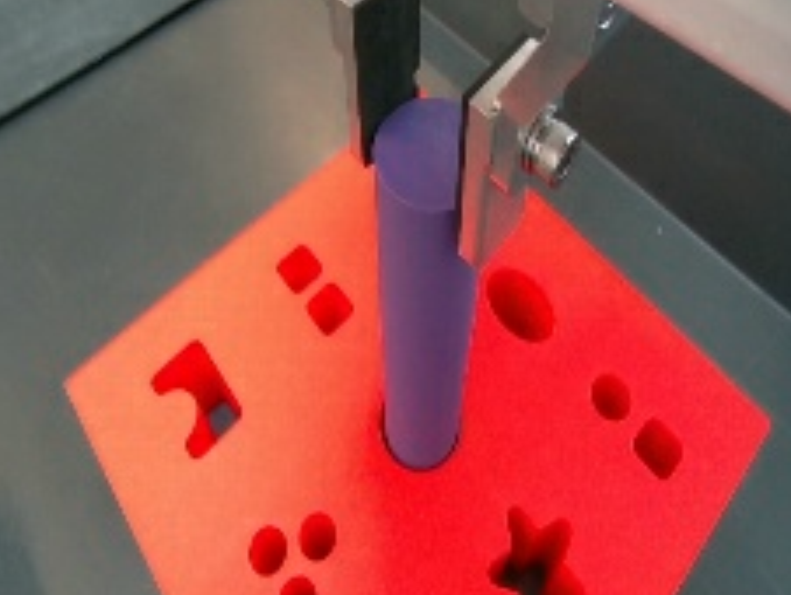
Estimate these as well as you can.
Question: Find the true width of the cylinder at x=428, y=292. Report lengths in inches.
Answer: ~1.1 inches

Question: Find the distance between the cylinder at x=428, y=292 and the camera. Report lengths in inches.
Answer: ~6.4 inches

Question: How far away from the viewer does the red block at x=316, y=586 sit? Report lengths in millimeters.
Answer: ~211 millimeters

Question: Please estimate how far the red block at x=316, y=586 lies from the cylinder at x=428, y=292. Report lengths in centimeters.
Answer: ~10.6 centimeters

